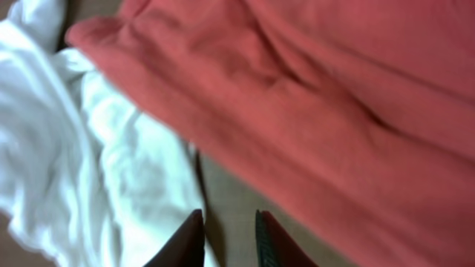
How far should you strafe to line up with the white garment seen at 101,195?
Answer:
For the white garment seen at 101,195: 0.112 m to the left.
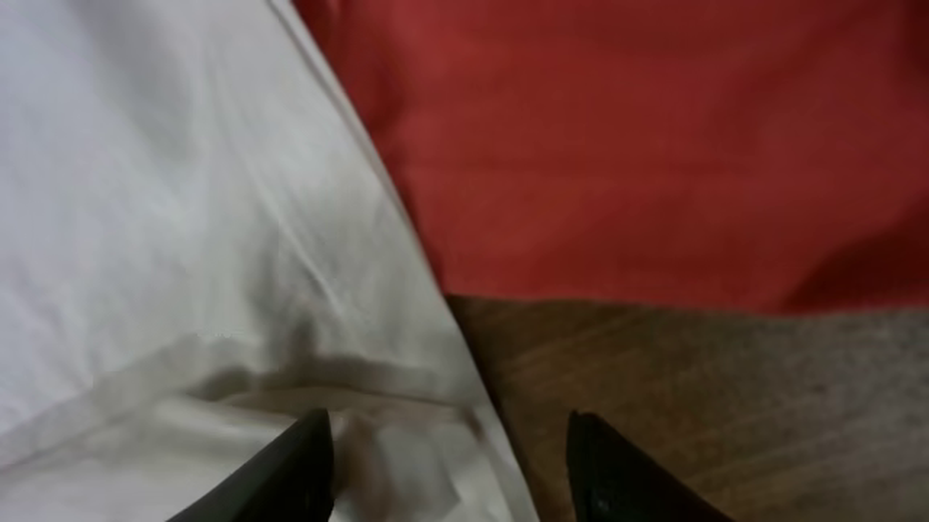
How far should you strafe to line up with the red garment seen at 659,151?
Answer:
For the red garment seen at 659,151: 0.045 m to the right.
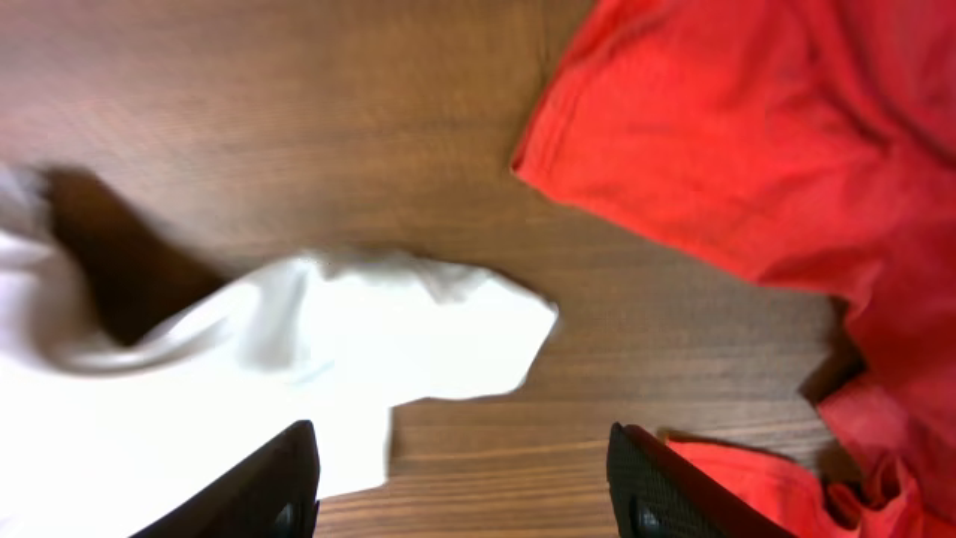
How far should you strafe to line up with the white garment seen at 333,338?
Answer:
For the white garment seen at 333,338: 0.070 m to the left.
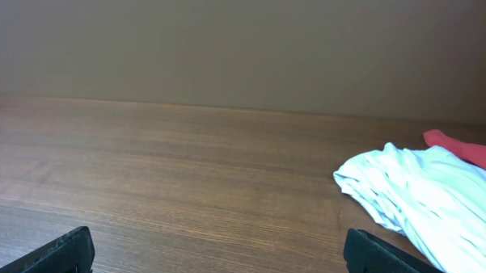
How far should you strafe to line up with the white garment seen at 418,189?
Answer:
For the white garment seen at 418,189: 0.266 m to the right.
